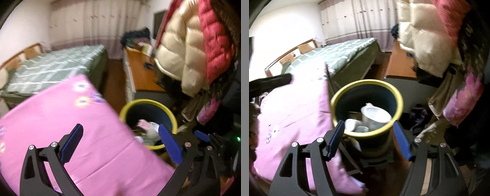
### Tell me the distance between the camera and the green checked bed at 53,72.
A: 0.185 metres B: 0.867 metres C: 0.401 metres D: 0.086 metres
B

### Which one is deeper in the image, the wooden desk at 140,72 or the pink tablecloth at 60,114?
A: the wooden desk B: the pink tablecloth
A

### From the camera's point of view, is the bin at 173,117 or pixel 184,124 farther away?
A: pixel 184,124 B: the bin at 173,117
A

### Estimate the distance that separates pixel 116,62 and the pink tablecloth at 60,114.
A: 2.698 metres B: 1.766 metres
A

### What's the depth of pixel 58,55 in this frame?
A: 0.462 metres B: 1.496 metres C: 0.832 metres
B

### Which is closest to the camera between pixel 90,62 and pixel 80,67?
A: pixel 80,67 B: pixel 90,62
A

